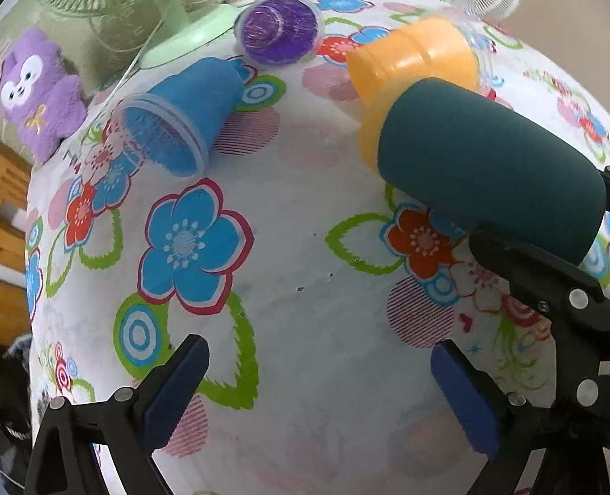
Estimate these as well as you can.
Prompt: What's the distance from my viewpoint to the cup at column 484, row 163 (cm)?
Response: 7.7cm

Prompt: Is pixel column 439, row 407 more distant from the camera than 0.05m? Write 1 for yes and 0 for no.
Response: 1

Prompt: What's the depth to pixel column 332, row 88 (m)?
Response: 0.194m

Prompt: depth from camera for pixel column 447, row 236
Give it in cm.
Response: 13.8cm

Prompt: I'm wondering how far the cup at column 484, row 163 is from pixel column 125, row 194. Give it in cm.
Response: 24.5cm

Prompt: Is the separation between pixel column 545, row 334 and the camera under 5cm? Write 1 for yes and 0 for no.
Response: 0

